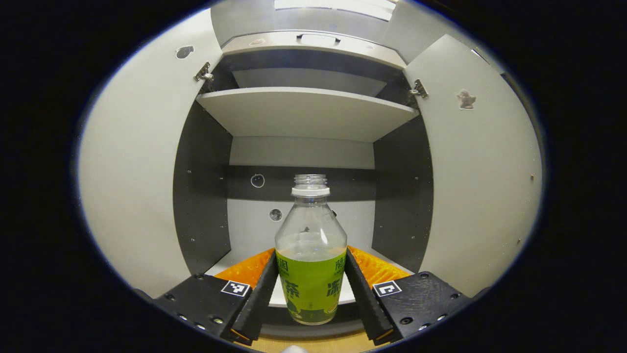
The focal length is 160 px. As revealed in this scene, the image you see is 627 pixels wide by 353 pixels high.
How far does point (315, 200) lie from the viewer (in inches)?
4.72

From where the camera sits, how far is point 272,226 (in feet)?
1.42

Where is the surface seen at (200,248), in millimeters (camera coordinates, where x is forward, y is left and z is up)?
(233, 235, -167)

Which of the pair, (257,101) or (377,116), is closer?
(257,101)

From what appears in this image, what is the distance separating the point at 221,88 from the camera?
0.28m

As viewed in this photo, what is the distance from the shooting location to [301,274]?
9.8cm

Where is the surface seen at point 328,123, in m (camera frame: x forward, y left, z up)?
(0.382, -0.043, 0.161)

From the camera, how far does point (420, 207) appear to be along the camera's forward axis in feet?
0.91

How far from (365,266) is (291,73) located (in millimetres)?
490

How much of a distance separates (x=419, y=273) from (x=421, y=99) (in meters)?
0.37

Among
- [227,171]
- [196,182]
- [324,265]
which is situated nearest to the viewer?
[324,265]

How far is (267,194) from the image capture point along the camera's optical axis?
17.21 inches

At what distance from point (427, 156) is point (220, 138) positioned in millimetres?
502

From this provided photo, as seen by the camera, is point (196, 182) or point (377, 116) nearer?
point (196, 182)

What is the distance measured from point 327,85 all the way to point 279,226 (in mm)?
511

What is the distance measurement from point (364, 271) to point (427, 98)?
1.204 feet

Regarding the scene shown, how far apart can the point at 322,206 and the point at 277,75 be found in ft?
1.45

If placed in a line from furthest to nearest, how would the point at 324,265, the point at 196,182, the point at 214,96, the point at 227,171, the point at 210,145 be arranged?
1. the point at 227,171
2. the point at 210,145
3. the point at 196,182
4. the point at 214,96
5. the point at 324,265

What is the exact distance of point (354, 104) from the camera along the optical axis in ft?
0.93

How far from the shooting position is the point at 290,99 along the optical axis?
0.895ft

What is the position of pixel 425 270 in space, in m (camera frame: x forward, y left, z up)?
(0.204, -0.233, -0.216)

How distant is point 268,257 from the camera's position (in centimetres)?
11.9

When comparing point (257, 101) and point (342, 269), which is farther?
point (257, 101)
